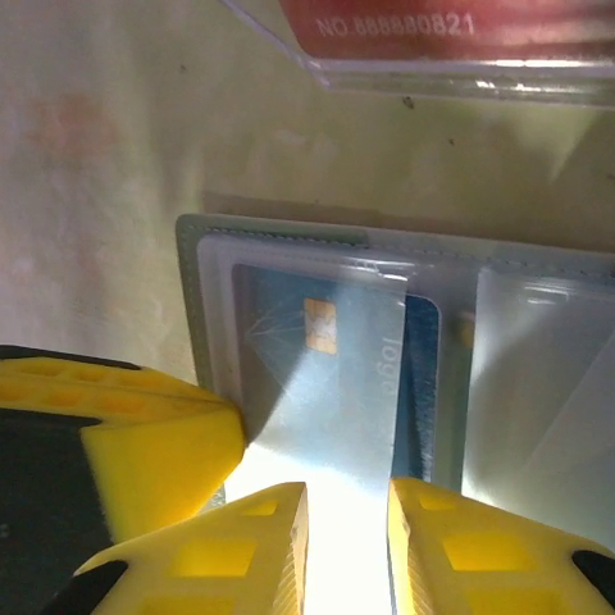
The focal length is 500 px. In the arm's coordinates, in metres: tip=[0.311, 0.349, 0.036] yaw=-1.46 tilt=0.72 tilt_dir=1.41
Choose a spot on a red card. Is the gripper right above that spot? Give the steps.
Red card: pixel (587, 31)
Spot straight below the gripper: (384, 475)
Gap right in the picture ≈ 0.032 m
Gap up in the picture ≈ 0.075 m
Picture right, in the arm's axes = (cos(yaw), sin(yaw)) = (cos(-1.46), sin(-1.46)) = (0.111, -0.994)
Picture up, in the arm's axes = (-sin(yaw), cos(yaw)) = (0.994, 0.111)
Move = gap right × picture right + gap up × picture up = 0.032 × (0.111, -0.994) + 0.075 × (0.994, 0.111) = (0.078, -0.023) m
Target = tip + move = (0.311, 0.349) + (0.078, -0.023) = (0.389, 0.326) m
Length of the move = √(0.078² + (-0.023)²) = 0.081 m
Lined up (within 0.02 m)? 0.081 ≥ 0.02, so no
